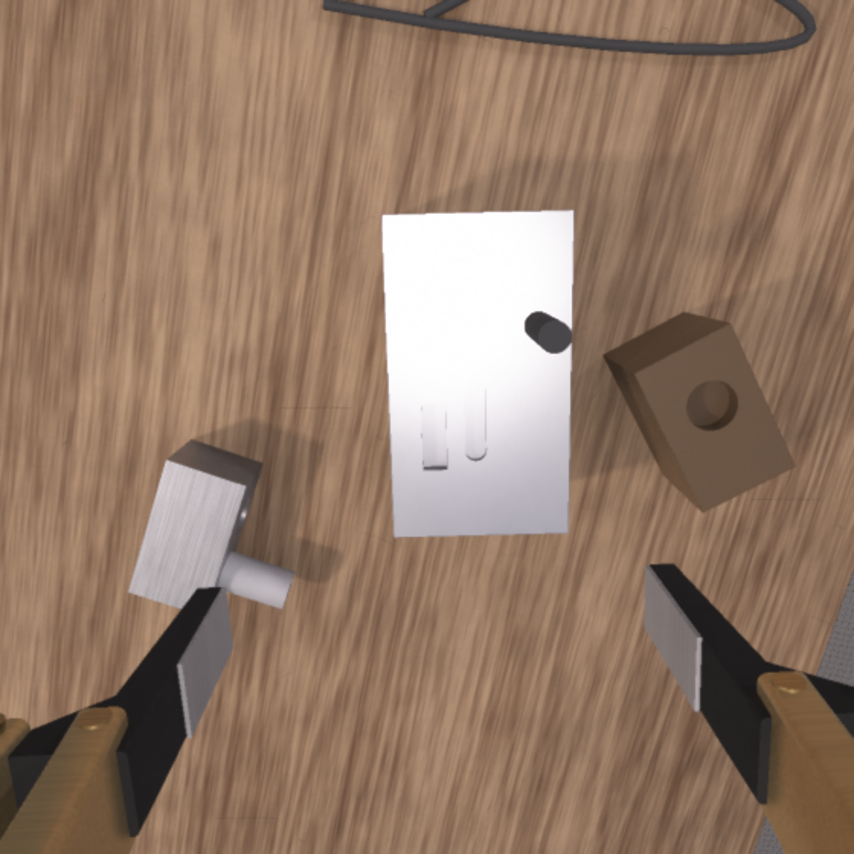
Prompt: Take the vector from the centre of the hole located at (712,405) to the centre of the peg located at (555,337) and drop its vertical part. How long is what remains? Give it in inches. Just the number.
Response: 3.8

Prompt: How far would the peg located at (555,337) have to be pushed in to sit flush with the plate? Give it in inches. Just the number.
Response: 1.8

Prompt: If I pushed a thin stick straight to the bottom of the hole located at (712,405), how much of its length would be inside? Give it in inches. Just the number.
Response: 0.4

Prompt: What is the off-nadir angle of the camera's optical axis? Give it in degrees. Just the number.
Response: 13

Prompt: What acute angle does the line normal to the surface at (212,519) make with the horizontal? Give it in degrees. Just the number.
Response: 90

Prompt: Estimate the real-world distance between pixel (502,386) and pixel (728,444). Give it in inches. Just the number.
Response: 4.6

